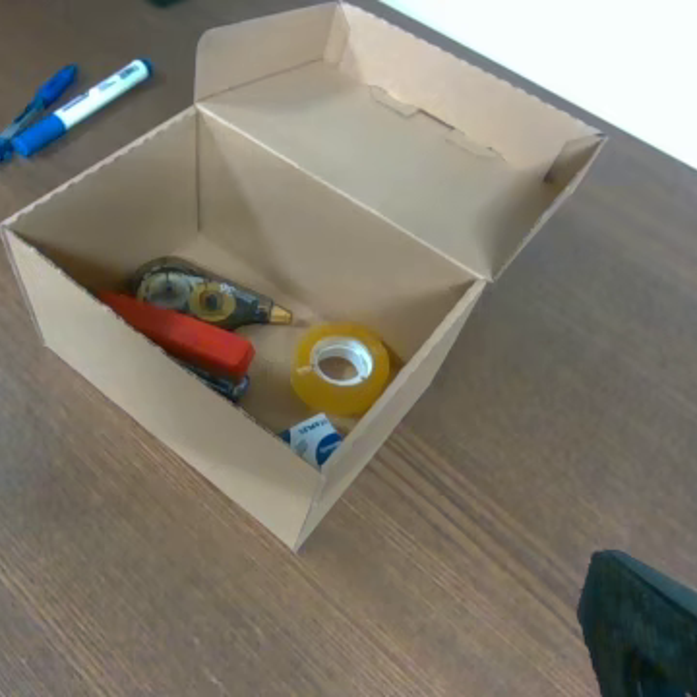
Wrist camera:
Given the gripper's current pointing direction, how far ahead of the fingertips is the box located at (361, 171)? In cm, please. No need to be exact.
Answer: 28 cm
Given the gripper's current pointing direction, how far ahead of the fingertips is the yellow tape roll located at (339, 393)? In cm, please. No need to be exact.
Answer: 24 cm
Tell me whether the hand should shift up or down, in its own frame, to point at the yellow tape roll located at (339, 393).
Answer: down
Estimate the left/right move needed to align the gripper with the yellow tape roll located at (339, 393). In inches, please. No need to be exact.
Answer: 1 in to the right
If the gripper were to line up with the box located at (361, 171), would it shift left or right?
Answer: right
